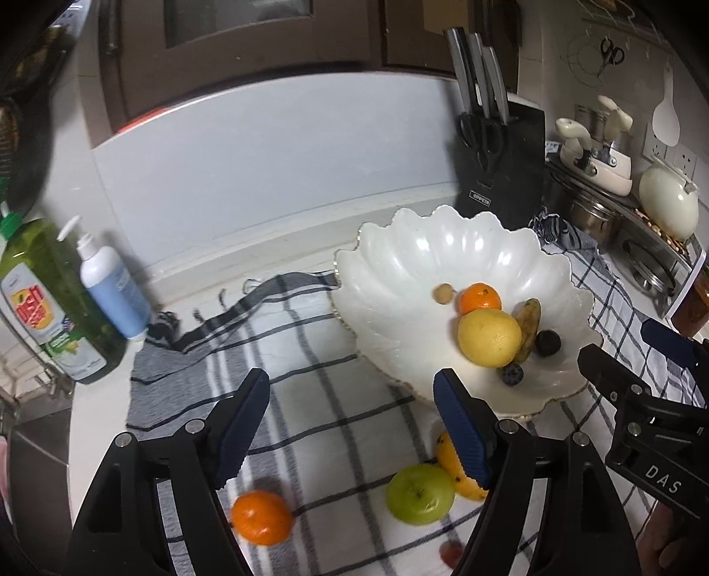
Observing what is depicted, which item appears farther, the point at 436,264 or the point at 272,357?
the point at 436,264

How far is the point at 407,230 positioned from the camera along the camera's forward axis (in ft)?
1.084

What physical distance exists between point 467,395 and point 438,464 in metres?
0.143

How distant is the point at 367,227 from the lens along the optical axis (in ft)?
1.005

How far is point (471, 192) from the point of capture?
380mm

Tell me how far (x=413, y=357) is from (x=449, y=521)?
158 millimetres

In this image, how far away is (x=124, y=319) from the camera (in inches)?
10.11

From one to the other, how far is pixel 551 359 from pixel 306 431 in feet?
0.821

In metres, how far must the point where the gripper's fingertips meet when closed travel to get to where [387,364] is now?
0.090

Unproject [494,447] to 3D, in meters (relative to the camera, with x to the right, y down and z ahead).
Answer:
(0.042, 0.043, 0.064)

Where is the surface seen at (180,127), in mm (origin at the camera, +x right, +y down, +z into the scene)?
(-193, -196, 216)

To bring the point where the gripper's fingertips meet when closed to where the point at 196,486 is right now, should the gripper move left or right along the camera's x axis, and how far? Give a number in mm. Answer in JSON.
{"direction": "left", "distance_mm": 37}

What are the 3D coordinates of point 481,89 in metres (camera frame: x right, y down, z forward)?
(0.165, -0.267, 0.237)

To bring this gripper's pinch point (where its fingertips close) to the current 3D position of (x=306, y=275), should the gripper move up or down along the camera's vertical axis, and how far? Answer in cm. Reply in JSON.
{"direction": "up", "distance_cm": 6.7}

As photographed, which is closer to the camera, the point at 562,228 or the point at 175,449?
the point at 175,449

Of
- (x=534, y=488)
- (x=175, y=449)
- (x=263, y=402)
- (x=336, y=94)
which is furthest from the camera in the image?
(x=336, y=94)

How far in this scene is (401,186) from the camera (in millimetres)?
401

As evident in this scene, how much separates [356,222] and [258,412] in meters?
0.343

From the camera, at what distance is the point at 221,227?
0.326 m

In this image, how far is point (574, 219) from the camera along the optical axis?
0.373 meters

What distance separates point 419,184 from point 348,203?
13.1cm

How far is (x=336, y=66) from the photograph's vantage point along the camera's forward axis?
26.0 cm

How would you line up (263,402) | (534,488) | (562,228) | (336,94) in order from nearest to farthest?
(263,402) < (534,488) < (336,94) < (562,228)

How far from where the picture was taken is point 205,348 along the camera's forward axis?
26.9 centimetres

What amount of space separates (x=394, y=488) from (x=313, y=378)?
0.132m

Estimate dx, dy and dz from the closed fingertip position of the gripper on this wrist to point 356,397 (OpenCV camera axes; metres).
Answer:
(0.005, 0.053, 0.106)

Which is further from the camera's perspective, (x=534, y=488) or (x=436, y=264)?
(x=436, y=264)
